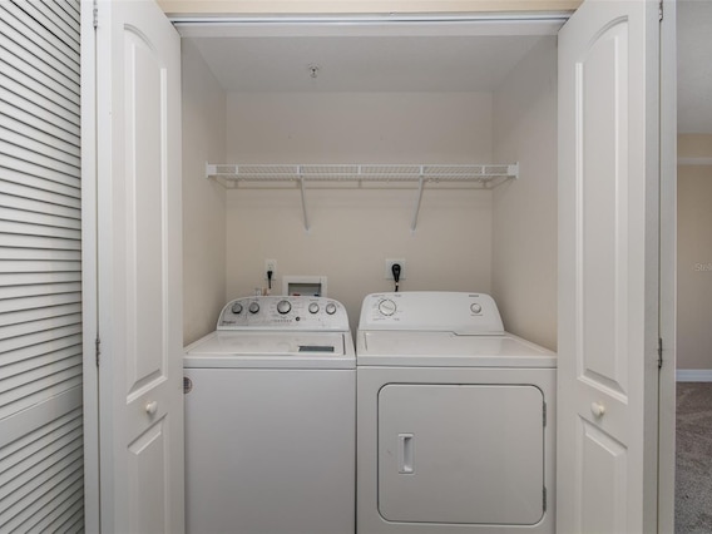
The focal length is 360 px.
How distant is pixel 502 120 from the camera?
2.28 metres

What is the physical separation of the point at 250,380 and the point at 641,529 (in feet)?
4.53

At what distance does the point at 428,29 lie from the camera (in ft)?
4.89

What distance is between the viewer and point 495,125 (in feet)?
7.79

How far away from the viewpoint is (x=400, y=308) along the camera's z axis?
2.12 metres

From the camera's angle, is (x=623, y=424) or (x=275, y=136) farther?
(x=275, y=136)

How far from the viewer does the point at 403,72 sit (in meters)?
2.12

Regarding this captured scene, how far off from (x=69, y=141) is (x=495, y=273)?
2256 mm

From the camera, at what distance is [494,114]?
2391 mm

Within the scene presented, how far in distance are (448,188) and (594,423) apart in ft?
5.10

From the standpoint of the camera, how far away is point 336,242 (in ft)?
7.93

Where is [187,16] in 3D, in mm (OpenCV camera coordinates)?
(-674, -995, 1411)

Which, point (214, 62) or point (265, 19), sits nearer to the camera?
point (265, 19)

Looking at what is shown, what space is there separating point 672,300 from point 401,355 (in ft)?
2.94

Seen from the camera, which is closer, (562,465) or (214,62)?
(562,465)

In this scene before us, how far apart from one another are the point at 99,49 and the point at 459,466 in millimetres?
1943

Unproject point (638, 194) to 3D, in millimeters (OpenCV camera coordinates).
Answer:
(810, -207, 1087)

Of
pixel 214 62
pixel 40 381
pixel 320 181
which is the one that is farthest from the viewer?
pixel 320 181

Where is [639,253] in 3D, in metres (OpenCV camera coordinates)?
(0.81, -0.04, 1.09)

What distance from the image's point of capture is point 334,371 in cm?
153

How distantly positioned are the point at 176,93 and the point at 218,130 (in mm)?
831

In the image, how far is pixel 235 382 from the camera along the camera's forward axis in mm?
1516

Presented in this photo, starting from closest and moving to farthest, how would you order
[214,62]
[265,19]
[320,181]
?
1. [265,19]
2. [214,62]
3. [320,181]
